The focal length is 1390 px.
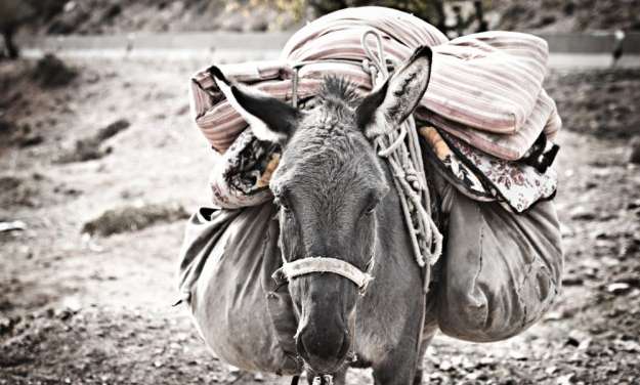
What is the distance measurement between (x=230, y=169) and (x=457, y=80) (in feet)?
4.01

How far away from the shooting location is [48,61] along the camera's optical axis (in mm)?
43406

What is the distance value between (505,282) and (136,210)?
39.7 feet

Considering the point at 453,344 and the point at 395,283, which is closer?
the point at 395,283

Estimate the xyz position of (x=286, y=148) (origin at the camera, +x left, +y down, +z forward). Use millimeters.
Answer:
(127, -164, 5227)

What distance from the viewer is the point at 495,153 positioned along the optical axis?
650cm

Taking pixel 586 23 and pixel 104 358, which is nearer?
pixel 104 358

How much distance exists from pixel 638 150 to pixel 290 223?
1197 centimetres

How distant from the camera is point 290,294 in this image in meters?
5.57

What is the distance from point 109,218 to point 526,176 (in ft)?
38.5

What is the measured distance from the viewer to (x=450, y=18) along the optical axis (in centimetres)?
2661

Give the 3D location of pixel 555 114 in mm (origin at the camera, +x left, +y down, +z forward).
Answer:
(-1295, -431, 7637)

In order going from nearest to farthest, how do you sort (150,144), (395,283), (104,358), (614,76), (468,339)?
(395,283) < (468,339) < (104,358) < (614,76) < (150,144)

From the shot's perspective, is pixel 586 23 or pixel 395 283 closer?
pixel 395 283

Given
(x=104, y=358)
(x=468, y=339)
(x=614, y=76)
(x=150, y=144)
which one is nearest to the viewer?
(x=468, y=339)

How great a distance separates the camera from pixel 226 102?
20.8ft

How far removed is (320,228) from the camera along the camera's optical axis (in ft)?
15.9

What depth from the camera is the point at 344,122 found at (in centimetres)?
522

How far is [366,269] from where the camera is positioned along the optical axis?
16.9 feet

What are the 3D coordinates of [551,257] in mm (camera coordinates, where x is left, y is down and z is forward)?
(-1200, 337, 7203)

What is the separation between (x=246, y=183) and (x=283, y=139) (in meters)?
0.77

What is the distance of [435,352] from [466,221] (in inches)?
162

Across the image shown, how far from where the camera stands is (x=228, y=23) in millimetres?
44437
